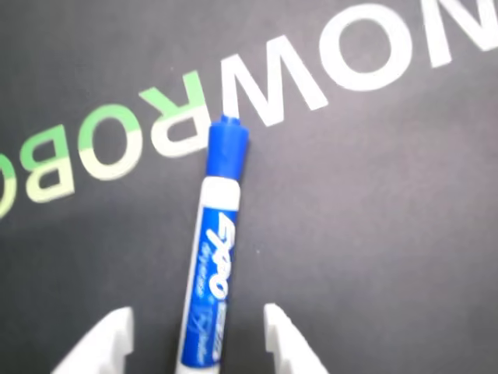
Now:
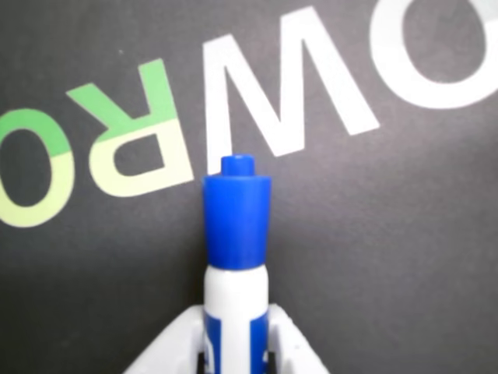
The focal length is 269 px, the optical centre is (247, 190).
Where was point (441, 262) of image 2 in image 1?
[372, 186]
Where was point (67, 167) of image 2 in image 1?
[137, 138]
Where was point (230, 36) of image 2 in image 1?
[237, 55]
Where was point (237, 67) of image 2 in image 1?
[241, 73]
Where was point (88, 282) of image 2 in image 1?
[148, 211]
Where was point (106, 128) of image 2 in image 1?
[161, 114]
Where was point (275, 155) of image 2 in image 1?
[266, 125]
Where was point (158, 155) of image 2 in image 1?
[193, 128]
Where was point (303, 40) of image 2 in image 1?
[280, 55]
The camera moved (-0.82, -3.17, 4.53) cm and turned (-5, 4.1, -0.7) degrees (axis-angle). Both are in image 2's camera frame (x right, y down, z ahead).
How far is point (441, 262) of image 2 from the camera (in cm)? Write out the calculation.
In image 1: (372, 186)
Lens distortion: small
With the camera's turn undone = (372, 186) rotated by (5, -4.1, 0.7) degrees = (350, 164)
Disparity in y = 164 - 262 = -98 px
Pixels from centre = 164 - 190 = -26 px
Depth = (focal length × move down - pixels from centre × move ahead) / disparity = (269 × (-3.17) - (-26) × 4.53) / (-98) = (-852.73 - (-117.78)) / (-98) = -734.95 / (-98) = 7.5 cm
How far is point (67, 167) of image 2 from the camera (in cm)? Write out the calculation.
In image 1: (137, 138)
Lens distortion: small
With the camera's turn undone = (137, 138) rotated by (5, -4.1, 0.7) degrees = (112, 109)
Disparity in y = 109 - 167 = -58 px
Pixels from centre = 109 - 190 = -81 px
Depth = (focal length × move down - pixels from centre × move ahead) / disparity = (269 × (-3.17) - (-81) × 4.53) / (-58) = (-852.73 - (-366.93)) / (-58) = -485.8 / (-58) = 8.4 cm
